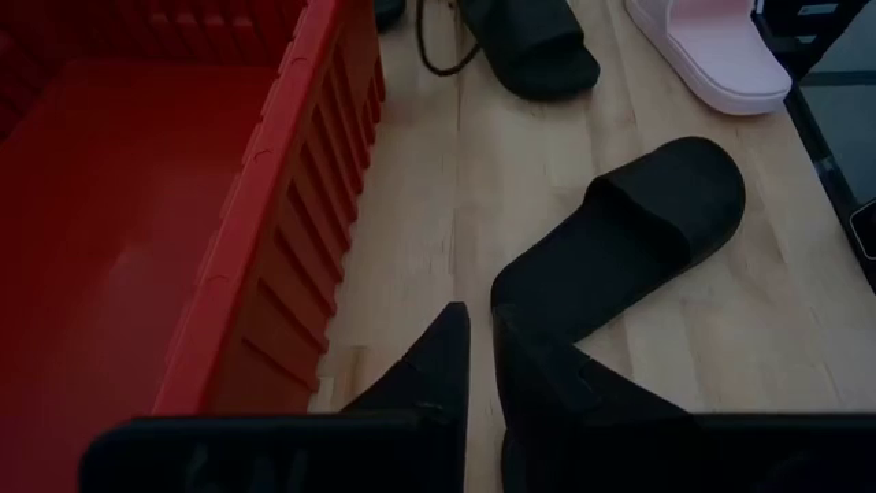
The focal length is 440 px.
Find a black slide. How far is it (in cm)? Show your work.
Location: (654, 219)
Edge pixels: (586, 191), (649, 290)
Size in the image = sqrt((649 - 586)^2 + (290 - 191)^2) = 117 px
Physical size: about 9.5 cm
Depth = focal length * physical size / size in the image = 440 * 9.5 / 117 = 35.7 cm
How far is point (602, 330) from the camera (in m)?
0.34
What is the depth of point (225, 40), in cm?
48.0
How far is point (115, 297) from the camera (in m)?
0.37
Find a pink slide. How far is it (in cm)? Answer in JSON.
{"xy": [701, 32], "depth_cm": 47.1}
